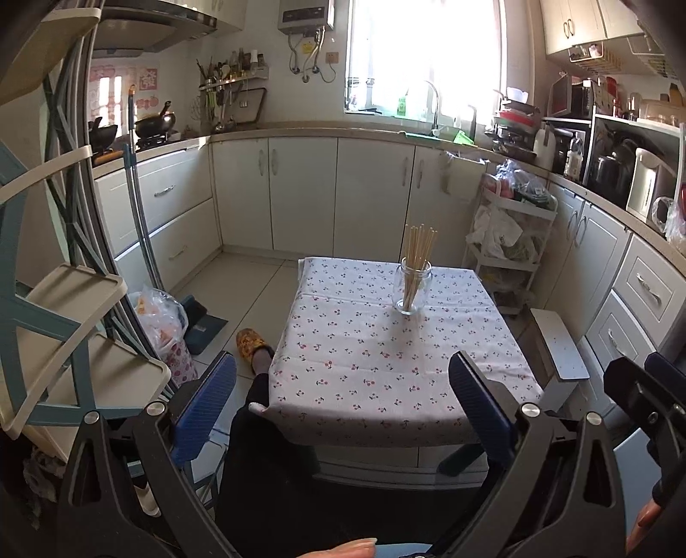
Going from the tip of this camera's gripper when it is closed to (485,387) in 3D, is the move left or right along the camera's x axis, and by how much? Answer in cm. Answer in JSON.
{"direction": "right", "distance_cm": 5.4}

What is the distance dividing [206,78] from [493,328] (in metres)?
2.198

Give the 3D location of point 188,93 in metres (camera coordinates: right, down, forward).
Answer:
(-1.152, -1.395, 1.372)

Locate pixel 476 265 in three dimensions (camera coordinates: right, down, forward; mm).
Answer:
(624, -65, 1101)

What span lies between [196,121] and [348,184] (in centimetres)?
132.7

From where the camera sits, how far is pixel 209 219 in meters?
1.429

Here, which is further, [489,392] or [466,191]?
[466,191]

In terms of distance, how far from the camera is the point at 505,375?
0.427 meters

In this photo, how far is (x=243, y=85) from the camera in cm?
137.6

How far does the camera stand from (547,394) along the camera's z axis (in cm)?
63.7

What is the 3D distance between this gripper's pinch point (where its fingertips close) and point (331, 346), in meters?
0.382

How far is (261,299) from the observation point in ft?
4.236

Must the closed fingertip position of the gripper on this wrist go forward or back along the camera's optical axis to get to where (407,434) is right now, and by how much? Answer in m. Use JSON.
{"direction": "forward", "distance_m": 0.236}

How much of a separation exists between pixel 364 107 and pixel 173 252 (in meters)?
1.498

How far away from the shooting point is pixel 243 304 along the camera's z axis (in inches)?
49.13

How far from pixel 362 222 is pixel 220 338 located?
90.1cm

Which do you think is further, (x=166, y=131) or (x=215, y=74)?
(x=215, y=74)

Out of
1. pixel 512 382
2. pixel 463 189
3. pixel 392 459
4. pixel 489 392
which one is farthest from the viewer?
pixel 463 189

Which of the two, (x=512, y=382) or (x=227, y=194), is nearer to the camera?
(x=512, y=382)

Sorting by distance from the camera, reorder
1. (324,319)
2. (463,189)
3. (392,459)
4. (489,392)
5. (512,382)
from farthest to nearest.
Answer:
(463,189)
(392,459)
(324,319)
(512,382)
(489,392)

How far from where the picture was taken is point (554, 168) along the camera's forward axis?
3.432 ft

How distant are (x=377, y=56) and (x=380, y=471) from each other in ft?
7.227

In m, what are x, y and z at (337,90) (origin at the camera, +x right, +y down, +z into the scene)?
(-0.022, -1.254, 1.440)

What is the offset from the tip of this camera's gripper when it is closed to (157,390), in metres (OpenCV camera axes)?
(-0.270, 0.130, 0.166)

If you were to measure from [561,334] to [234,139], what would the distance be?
1.804m

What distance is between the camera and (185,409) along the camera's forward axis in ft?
0.219

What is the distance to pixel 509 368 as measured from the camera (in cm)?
43.9
